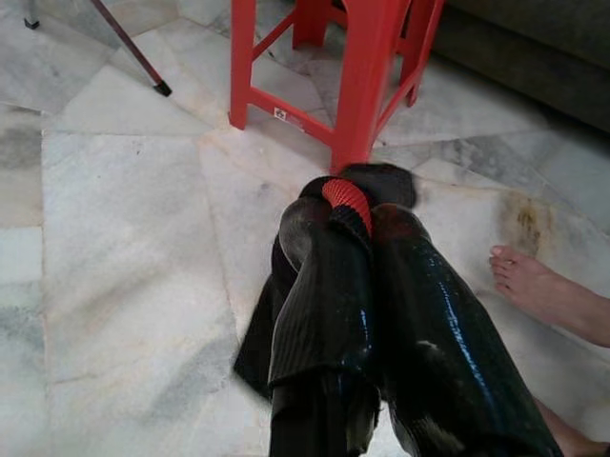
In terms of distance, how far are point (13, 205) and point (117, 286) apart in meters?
0.286

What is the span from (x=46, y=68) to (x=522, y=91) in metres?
1.104

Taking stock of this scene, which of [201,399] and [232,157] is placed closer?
[201,399]

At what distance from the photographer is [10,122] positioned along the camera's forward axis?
2.771ft

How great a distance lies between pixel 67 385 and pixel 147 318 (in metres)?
0.155

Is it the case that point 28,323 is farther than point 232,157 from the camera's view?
No

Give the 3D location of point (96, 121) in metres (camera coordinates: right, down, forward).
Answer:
(-0.471, -0.232, 0.859)

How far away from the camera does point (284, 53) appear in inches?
38.49

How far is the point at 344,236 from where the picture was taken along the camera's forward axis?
0.230ft

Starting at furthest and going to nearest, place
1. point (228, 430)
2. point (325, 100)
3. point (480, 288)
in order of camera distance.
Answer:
point (325, 100)
point (480, 288)
point (228, 430)

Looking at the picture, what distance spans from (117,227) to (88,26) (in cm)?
59.9

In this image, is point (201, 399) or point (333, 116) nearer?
point (201, 399)

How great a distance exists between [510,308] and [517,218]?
201 millimetres

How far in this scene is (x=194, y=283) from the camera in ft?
2.340

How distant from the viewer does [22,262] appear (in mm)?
711

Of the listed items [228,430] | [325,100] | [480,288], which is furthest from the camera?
[325,100]

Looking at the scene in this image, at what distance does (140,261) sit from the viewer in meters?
0.724

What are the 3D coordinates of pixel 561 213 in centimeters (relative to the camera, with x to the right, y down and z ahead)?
(55.5, -2.5, 84.4)

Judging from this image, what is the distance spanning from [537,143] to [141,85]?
0.944 m

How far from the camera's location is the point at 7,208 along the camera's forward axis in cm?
75.7

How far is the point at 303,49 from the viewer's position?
3.241 feet

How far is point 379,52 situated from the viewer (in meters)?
0.556

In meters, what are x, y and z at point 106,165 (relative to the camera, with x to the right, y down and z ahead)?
(-0.425, -0.127, 0.813)
